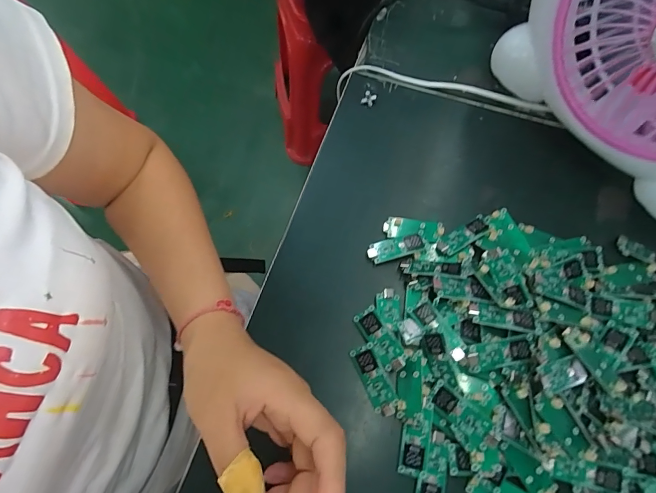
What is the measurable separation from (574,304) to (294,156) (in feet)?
3.352

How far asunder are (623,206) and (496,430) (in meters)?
0.238

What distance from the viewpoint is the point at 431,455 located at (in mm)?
258

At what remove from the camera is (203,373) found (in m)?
0.205

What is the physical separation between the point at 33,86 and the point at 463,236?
307 millimetres

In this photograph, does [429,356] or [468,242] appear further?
[468,242]

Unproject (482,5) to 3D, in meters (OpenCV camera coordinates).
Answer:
(0.170, -0.265, 0.409)

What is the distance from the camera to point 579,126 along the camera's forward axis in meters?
0.328

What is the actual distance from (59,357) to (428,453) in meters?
0.230

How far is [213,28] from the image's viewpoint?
1.736 metres

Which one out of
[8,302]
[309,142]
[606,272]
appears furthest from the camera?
[309,142]

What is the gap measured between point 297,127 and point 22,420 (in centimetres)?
107.6

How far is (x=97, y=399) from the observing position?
0.732ft

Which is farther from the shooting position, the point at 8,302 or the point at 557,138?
the point at 557,138

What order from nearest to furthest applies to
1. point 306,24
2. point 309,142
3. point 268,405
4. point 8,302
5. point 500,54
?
1. point 8,302
2. point 268,405
3. point 500,54
4. point 306,24
5. point 309,142

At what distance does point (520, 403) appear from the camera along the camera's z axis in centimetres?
25.8

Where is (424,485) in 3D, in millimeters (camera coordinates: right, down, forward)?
(65, 160, 250)

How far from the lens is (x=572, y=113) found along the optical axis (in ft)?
1.063

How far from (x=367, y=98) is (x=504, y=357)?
26.8 cm

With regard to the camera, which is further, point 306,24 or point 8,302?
point 306,24

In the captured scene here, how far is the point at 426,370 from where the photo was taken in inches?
11.06

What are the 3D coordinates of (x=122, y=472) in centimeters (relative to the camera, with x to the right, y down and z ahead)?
(-16.0, 17.6, 29.1)

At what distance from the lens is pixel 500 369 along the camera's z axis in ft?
0.876
